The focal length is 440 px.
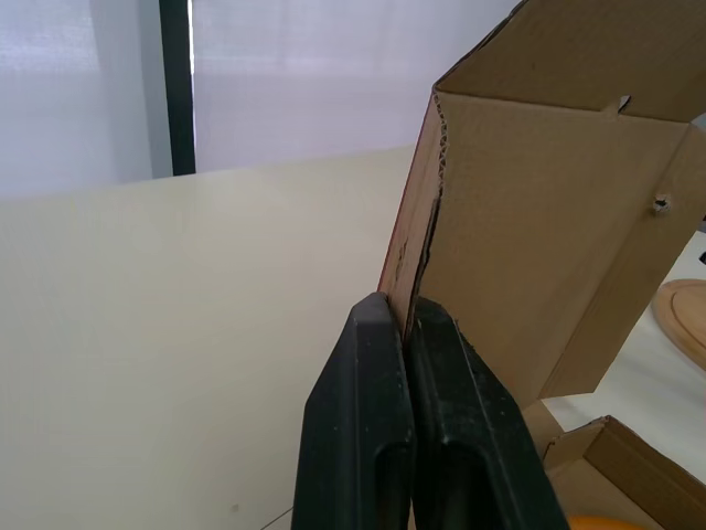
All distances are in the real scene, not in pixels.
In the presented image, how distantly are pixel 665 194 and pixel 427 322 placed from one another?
7.81 inches

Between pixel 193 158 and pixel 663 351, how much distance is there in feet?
2.331

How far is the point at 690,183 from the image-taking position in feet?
0.688

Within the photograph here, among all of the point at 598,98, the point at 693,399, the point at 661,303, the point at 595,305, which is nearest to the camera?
the point at 598,98

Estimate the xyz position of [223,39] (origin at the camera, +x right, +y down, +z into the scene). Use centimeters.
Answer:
(-21.6, -37.1, 71.7)

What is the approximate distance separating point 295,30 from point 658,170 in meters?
0.737

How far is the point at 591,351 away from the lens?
0.835ft

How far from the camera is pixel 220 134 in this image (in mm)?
799

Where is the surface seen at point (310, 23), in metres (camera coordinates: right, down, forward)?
(-0.078, -0.437, 0.791)

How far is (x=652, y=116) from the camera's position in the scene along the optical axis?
166 mm

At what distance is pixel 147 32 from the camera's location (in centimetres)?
62.9

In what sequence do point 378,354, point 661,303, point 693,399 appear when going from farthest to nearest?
point 661,303 > point 693,399 > point 378,354

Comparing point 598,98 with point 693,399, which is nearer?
point 598,98

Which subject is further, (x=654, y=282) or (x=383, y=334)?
(x=654, y=282)

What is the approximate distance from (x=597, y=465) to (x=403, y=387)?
0.872ft

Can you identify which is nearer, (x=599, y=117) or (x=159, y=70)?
(x=599, y=117)

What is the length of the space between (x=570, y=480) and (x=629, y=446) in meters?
0.039

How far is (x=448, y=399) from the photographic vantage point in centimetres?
6.1

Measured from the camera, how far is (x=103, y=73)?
0.624m

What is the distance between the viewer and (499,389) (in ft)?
0.211

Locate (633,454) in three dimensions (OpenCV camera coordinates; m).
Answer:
(0.163, 0.112, 0.248)

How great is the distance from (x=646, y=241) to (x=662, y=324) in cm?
25.3

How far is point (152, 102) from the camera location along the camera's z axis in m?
0.681
